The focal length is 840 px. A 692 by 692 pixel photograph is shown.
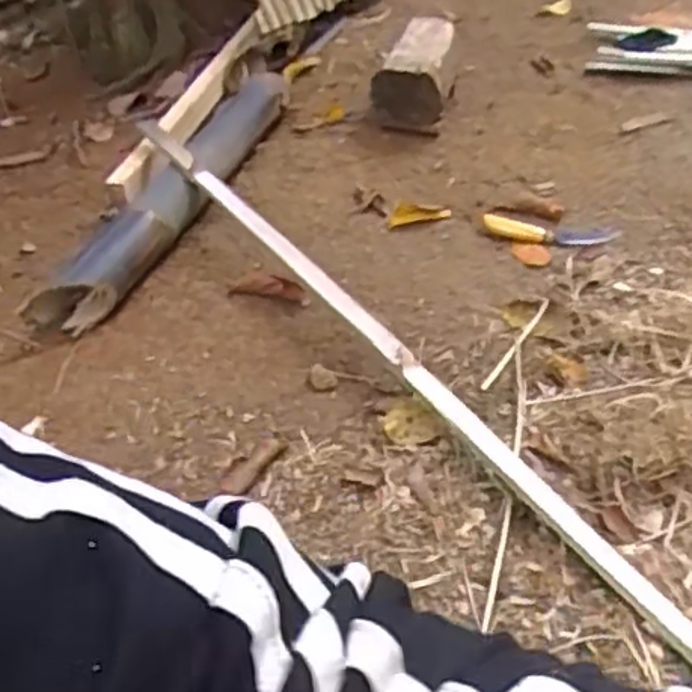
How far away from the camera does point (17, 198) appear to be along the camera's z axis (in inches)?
60.77

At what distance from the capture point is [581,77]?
168.3cm

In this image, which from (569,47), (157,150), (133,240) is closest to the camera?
(133,240)

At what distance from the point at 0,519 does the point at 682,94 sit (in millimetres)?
1671

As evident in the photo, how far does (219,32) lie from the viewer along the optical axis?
2003 mm

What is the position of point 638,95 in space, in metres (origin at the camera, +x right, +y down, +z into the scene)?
(0.561, -0.480, 1.593)

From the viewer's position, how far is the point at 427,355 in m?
1.066

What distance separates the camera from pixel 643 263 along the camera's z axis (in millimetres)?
1169

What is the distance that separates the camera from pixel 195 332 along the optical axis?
1.160m

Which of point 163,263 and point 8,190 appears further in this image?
point 8,190

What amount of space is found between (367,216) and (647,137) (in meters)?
0.548

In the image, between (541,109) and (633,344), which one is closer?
(633,344)

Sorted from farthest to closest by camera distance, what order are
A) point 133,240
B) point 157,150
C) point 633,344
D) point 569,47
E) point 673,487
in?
point 569,47 > point 157,150 > point 133,240 > point 633,344 > point 673,487

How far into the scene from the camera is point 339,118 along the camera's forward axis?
5.203 ft

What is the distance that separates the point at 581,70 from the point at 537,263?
72.1 centimetres

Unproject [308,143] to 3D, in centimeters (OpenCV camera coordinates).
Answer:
(-6.9, -37.2, 154.0)

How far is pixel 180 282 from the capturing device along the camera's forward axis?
1.208m

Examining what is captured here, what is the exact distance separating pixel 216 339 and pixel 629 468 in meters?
0.562

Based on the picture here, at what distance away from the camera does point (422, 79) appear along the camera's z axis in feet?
4.725

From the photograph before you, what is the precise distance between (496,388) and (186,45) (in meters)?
1.364

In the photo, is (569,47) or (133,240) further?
(569,47)

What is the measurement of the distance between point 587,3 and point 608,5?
0.051 meters

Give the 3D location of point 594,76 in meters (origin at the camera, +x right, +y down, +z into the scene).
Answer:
(0.506, -0.549, 1.690)
